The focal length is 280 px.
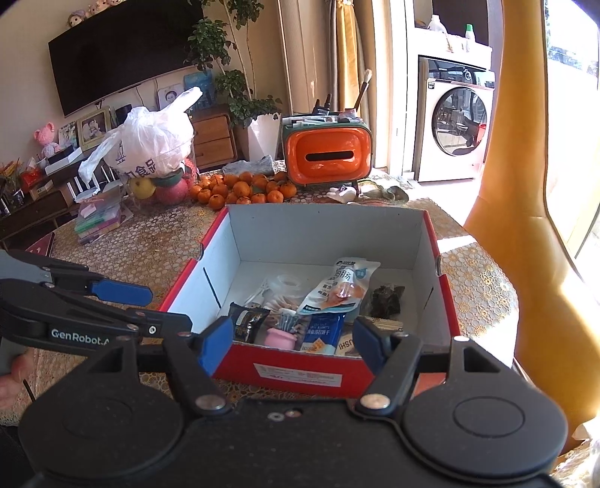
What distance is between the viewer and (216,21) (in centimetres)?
120.1

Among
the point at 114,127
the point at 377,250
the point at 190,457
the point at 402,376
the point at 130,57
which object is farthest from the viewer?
the point at 114,127

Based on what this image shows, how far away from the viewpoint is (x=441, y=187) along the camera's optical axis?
163.1cm

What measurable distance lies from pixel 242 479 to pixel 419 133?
5.787 feet

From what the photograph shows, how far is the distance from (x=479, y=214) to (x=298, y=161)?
1.477 ft

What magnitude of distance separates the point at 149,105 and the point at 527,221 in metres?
2.20

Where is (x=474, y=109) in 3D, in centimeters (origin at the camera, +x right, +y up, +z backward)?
(121.6, 98.7, -139.8)

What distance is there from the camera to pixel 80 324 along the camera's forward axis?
0.10m

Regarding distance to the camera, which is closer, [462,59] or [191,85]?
[462,59]

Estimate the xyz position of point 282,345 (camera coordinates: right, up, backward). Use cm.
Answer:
(-1.3, -9.9, -29.8)

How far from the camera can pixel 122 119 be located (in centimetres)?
153.3

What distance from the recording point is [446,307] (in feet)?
0.74

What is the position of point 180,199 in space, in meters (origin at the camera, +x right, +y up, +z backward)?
(-0.276, 0.138, -0.628)

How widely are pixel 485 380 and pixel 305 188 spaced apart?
0.60 meters

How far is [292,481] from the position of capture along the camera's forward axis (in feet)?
0.12

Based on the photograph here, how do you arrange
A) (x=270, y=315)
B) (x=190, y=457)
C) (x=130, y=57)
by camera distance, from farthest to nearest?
(x=130, y=57) → (x=270, y=315) → (x=190, y=457)

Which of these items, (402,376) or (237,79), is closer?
(402,376)

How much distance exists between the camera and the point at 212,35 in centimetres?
121.3

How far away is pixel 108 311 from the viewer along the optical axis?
0.13 m

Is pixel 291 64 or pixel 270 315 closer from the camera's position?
pixel 270 315

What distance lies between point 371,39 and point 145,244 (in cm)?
142.1

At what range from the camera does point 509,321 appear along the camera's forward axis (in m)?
0.30

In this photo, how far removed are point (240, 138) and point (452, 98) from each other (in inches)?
55.30
